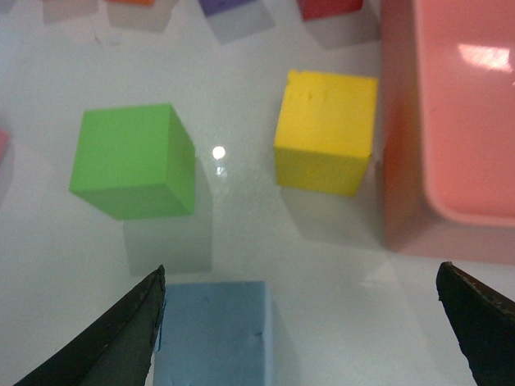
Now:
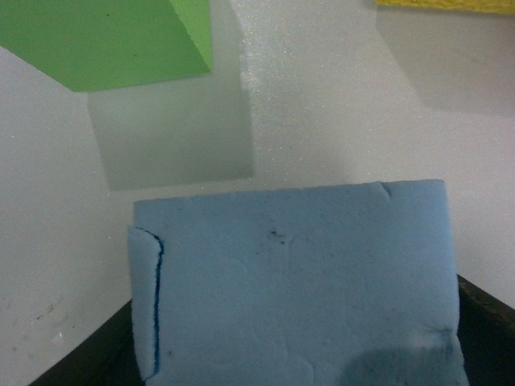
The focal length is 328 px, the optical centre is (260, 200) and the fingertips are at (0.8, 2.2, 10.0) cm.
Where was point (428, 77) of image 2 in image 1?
[304, 222]
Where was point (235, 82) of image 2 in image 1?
[205, 220]
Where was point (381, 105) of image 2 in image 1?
[280, 236]
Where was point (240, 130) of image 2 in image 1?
[206, 245]
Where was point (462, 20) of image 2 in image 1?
[321, 196]
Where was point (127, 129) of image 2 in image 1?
[144, 241]
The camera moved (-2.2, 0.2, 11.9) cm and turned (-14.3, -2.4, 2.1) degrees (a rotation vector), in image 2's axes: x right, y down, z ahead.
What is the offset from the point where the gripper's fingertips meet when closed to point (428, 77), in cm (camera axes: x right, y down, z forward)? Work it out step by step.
In image 1: (304, 222)
Lens distortion: small
Without the rotation = (304, 222) rotated by (14.3, 2.4, -2.1) degrees = (318, 137)
Parallax in x = 318 − 428 = -110 px
Pixels from centre = 318 − 260 = 58 px
Depth = (focal length × move right − pixels from centre × move ahead) / parallax = (328 × (-2.2) − 58 × 11.9) / (-110) = (-721.6 − 690.2) / (-110) = -1411.8 / (-110) = 12.8 cm
Right of the camera = (x − centre x) × depth / focal length = (428 − 260) × 12.8 / 328 = 6.6 cm
Down from the camera = (y − centre y) × depth / focal length = (77 − 200) × 12.8 / 328 = -4.8 cm
From the fingertips = (right, down, depth) − fingertips = (6.6, -4.8, 12.8) − (0.8, 2.2, 10.0) = (5.8, -7.0, 2.8) cm
Between the fingers? no
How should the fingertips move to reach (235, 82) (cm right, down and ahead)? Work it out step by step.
In image 1: (205, 220)
Lens distortion: small
Without the rotation = (205, 220) rotated by (14.3, 2.4, -2.1) degrees = (218, 139)
Parallax in y = 139 − 82 = 57 px
Pixels from centre = 139 − 200 = -61 px
Depth = (focal length × move down − pixels from centre × move ahead) / parallax = (328 × 0.2 − (-61) × 11.9) / 57 = (65.6 − (-725.9)) / 57 = 791.5 / 57 = 13.9 cm
Right of the camera = (x − centre x) × depth / focal length = (235 − 260) × 13.9 / 328 = -1.1 cm
Down from the camera = (y − centre y) × depth / focal length = (82 − 200) × 13.9 / 328 = -5.0 cm
From the fingertips = (right, down, depth) − fingertips = (-1.1, -5.0, 13.9) − (0.8, 2.2, 10.0) = (-1.9, -7.2, 3.9) cm
Between the fingers? no
